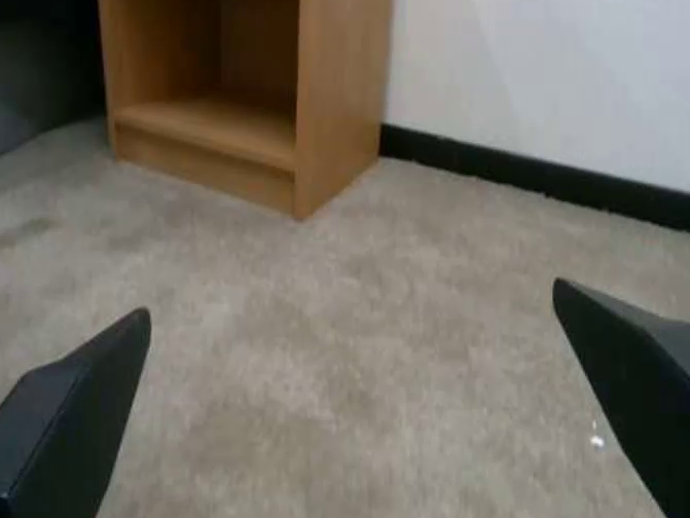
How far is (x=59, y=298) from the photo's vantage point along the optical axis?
54.0cm

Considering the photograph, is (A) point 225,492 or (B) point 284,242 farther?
(B) point 284,242

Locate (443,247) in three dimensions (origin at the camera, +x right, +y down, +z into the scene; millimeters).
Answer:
(136, -13, 720)

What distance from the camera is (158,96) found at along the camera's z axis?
93.2cm

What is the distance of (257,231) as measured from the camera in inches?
27.80

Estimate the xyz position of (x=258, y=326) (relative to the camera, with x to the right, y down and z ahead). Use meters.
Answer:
(-0.093, 0.054, 0.538)

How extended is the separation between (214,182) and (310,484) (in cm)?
51.0

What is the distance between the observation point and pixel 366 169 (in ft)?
3.070

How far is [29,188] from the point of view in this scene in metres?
0.757

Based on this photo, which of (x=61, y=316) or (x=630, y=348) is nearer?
(x=630, y=348)

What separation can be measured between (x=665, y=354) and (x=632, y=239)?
31.23 inches

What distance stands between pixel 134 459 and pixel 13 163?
2.100 ft

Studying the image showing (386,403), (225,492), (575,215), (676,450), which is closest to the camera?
(676,450)

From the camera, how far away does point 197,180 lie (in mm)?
821

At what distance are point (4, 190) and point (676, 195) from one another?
1.039 metres

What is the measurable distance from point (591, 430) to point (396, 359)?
0.587ft

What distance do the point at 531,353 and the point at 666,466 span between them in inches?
18.60

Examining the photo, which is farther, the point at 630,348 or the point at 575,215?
the point at 575,215

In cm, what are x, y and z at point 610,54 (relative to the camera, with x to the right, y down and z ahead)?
(41.0, -23.8, 80.9)

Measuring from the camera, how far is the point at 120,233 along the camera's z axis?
0.671 meters

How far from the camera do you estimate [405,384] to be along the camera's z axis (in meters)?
0.487

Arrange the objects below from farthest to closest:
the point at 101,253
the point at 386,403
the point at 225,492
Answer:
the point at 101,253 → the point at 386,403 → the point at 225,492

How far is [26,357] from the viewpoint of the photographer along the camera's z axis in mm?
463
